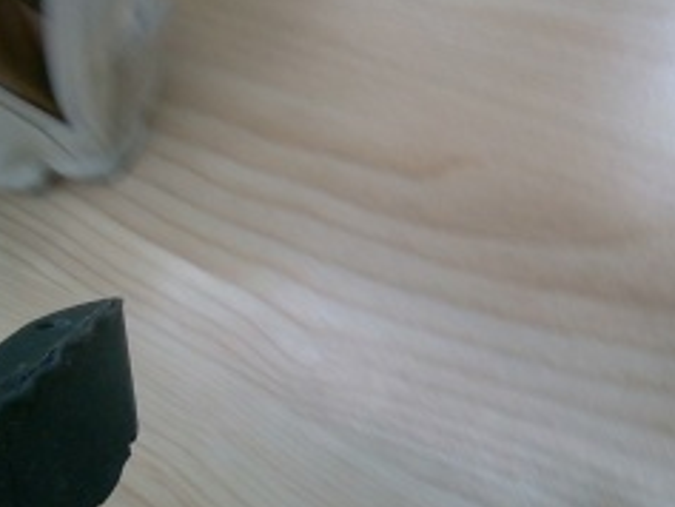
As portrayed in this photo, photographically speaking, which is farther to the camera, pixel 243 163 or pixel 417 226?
pixel 243 163

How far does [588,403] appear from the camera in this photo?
0.13 m

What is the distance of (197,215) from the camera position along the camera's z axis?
0.595 ft

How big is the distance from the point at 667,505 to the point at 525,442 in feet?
0.10

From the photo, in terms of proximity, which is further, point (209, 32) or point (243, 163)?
point (209, 32)

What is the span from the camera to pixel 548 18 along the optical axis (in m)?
0.21

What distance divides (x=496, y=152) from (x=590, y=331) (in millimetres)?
62

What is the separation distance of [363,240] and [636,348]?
0.243 ft

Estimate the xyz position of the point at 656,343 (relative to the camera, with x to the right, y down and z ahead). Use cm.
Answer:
(7.5, 2.1, 14.0)

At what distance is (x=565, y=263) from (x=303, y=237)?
0.230 feet

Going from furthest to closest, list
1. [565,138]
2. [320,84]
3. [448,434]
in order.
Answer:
1. [320,84]
2. [565,138]
3. [448,434]

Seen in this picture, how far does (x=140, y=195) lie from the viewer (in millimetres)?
188

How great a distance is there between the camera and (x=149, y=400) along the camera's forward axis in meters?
0.15

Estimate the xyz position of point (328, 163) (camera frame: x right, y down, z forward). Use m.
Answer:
(-0.002, -0.026, 0.186)

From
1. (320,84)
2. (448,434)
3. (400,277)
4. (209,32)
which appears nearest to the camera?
(448,434)

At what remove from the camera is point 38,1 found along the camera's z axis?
0.14m

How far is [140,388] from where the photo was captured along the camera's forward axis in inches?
5.98

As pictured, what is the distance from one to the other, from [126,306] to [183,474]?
50mm

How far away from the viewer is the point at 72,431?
74 mm

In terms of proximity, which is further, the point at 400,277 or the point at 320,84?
the point at 320,84

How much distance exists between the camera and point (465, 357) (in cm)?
14.5

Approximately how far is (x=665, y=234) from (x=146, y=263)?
0.14 meters

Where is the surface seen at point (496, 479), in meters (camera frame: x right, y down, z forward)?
(0.034, 0.048, 0.128)
